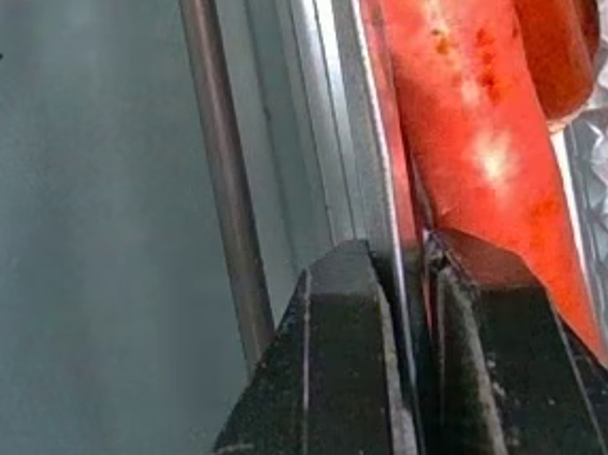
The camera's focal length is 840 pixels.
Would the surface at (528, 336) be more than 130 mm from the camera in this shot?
No

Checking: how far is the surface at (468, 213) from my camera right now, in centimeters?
Roughly 9.8 cm

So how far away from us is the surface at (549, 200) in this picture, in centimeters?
Roughly 10.2 cm

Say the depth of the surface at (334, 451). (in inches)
Roughly 2.4 in

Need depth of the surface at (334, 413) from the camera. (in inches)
Roughly 2.6 in

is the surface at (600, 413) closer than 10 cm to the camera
Yes

